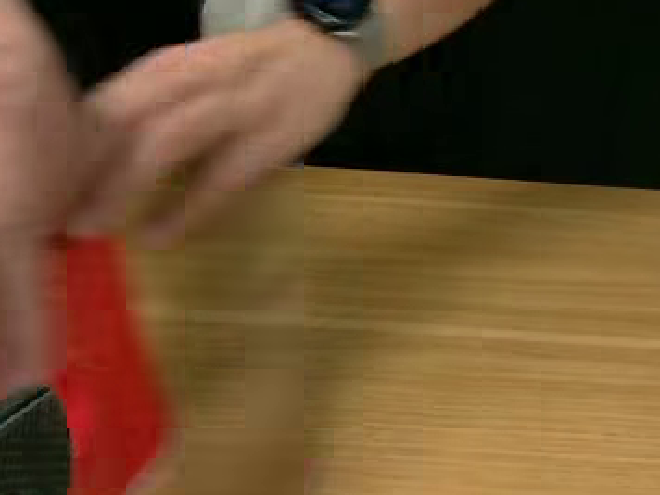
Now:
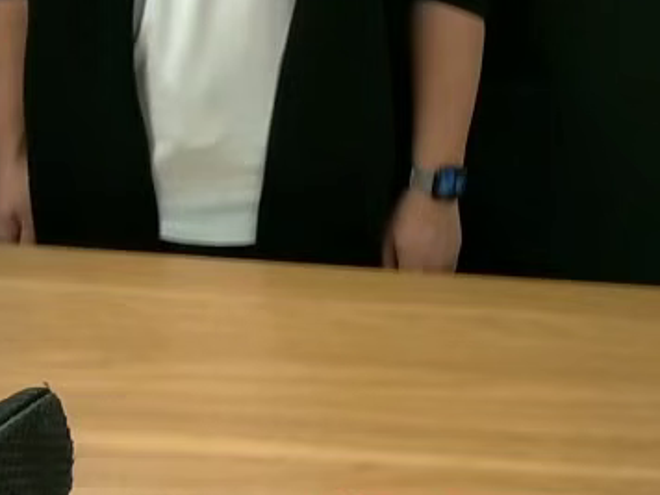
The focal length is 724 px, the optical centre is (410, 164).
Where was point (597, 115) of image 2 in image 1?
[609, 26]
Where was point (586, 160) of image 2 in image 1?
[597, 76]
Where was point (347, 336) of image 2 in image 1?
[344, 221]
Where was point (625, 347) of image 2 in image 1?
[645, 237]
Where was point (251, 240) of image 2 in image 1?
hidden
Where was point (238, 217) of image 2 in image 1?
hidden
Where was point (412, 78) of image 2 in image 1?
out of view
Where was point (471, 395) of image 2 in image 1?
[480, 273]
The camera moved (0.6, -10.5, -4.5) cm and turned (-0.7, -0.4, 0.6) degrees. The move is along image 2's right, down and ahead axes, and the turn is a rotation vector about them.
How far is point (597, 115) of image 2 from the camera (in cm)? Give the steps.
Same point in image 1: (609, 26)
Lens distortion: small
With the camera's turn undone = (609, 26) rotated by (0.7, 0.4, -0.6) degrees = (613, 14)
Parallax in y = 14 - 115 = -101 px
Pixels from centre = 14 - 164 = -150 px
Depth = (focal length × move down - pixels from centre × move ahead) / parallax = (724 × (-10.5) - (-150) × (-4.5)) / (-101) = (-7602 - 675) / (-101) = -8277 / (-101) = 82.0 cm
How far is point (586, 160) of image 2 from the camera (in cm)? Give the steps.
Same point in image 1: (597, 76)
Lens distortion: small
With the camera's turn undone = (597, 76) rotated by (0.7, 0.4, -0.6) degrees = (602, 65)
Parallax in y = 65 - 160 = -95 px
Pixels from centre = 65 - 164 = -99 px
Depth = (focal length × move down - pixels from centre × move ahead) / parallax = (724 × (-10.5) - (-99) × (-4.5)) / (-95) = (-7602 - 445.5) / (-95) = -8047.5 / (-95) = 84.7 cm
